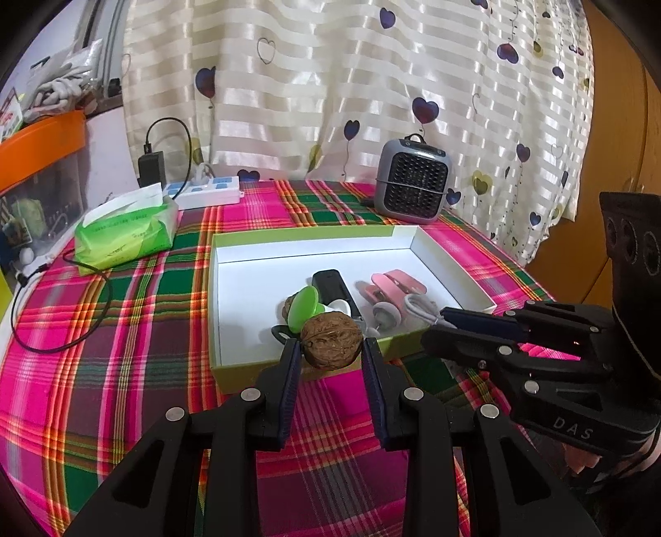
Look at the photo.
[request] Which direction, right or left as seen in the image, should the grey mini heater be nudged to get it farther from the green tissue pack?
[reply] Right
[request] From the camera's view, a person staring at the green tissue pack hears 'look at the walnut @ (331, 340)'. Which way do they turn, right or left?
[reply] Right
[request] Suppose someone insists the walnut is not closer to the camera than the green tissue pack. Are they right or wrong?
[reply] Wrong
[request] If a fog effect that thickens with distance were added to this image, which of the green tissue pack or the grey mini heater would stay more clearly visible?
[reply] The green tissue pack
